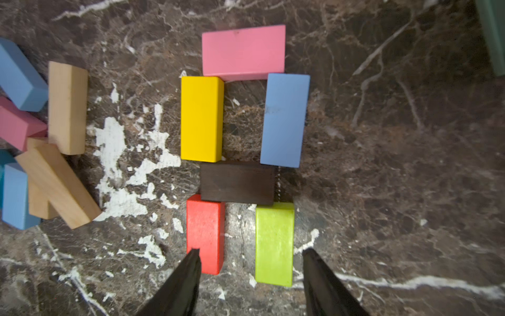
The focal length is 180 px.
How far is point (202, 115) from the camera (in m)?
0.136
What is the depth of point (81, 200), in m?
0.168
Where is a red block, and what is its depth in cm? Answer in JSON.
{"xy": [204, 213], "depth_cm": 14.6}
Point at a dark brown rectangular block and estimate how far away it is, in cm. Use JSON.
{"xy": [232, 181], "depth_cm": 13.9}
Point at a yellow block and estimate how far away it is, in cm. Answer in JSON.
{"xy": [202, 90], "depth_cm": 13.3}
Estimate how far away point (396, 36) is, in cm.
12.1
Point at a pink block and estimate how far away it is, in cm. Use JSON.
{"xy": [242, 54], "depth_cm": 12.5}
